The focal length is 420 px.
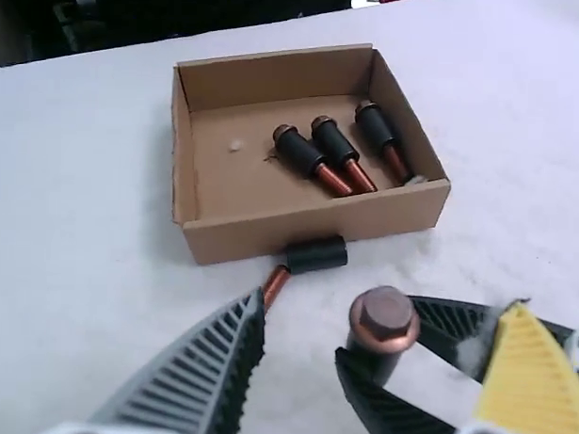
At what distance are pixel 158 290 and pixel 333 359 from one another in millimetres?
106

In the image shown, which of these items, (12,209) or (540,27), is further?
(540,27)

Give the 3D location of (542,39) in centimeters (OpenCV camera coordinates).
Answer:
(28.5, -20.1, 48.1)

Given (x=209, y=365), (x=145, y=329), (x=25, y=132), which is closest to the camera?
(x=209, y=365)

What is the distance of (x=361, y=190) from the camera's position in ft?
0.963

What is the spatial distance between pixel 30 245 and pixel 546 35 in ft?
1.815

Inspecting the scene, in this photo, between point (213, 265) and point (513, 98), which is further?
point (513, 98)

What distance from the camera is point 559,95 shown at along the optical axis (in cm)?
41.4

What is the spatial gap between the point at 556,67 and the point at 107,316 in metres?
0.483

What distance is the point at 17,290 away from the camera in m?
0.240

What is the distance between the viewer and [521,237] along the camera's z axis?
0.977ft

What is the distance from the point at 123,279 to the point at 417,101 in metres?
0.285

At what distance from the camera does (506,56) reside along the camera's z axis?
0.447 metres

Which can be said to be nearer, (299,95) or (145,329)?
(145,329)

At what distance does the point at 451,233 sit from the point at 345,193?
3.03 inches

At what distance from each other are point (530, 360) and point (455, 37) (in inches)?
17.43

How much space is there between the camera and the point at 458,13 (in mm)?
493

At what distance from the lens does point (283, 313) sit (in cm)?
24.3

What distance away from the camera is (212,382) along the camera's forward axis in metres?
0.092

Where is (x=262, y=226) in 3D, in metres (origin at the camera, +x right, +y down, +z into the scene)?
(-0.016, 0.005, 0.242)

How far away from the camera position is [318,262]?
25.4 centimetres

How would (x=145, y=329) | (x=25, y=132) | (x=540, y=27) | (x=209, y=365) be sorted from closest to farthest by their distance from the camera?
(x=209, y=365)
(x=145, y=329)
(x=25, y=132)
(x=540, y=27)

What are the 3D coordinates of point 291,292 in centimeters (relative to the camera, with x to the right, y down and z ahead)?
(0.1, 4.4, 25.1)
